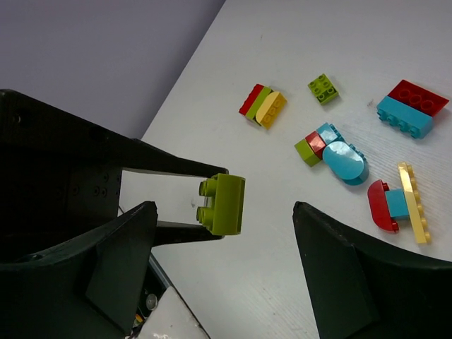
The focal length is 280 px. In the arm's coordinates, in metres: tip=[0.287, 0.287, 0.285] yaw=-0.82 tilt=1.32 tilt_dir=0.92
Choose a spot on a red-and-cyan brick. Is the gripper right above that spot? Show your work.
Red-and-cyan brick: at (412, 108)
Going straight down, the gripper lands at: (223, 207)
Gap right in the picture ≈ 0.111 m
Gap up in the picture ≈ 0.167 m
Picture right, in the arm's axes = (cos(yaw), sin(yaw)) = (cos(-0.82), sin(-0.82)) = (0.682, -0.731)
Picture up, in the arm's axes = (-sin(yaw), cos(yaw)) = (0.731, 0.682)
Move = gap right · picture right + gap up · picture up = 0.111 · (0.682, -0.731) + 0.167 · (0.731, 0.682) = (0.198, 0.033) m
Target = tip + move = (0.287, 0.287) + (0.198, 0.033) = (0.485, 0.320) m
Length of the move = √(0.198² + 0.033²) = 0.201 m
Lined up (within 0.02 m)? 0.201 ≥ 0.02, so no
